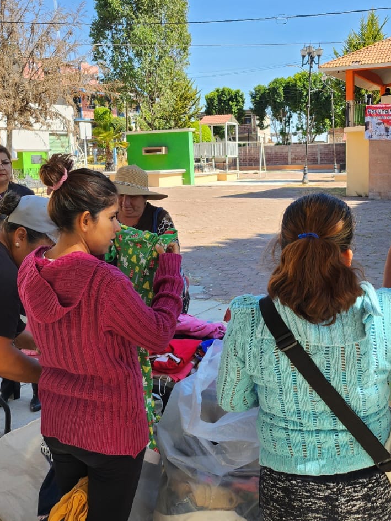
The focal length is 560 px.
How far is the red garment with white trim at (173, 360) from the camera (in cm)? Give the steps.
Edges: (153, 375), (201, 340)
Physical span ≈ 29.4 cm
Apparent span = sqrt((201 - 153)^2 + (375 - 340)^2) = 59 px
Depth = focal length * physical span / apparent span = 560 * 29.4 / 59 = 279.1 cm
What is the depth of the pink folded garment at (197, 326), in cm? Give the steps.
Edges: (176, 325), (226, 329)
Physical span ≈ 27.3 cm
Apparent span = sqrt((226 - 176)^2 + (329 - 325)^2) = 50 px
Depth = focal length * physical span / apparent span = 560 * 27.3 / 50 = 305.8 cm
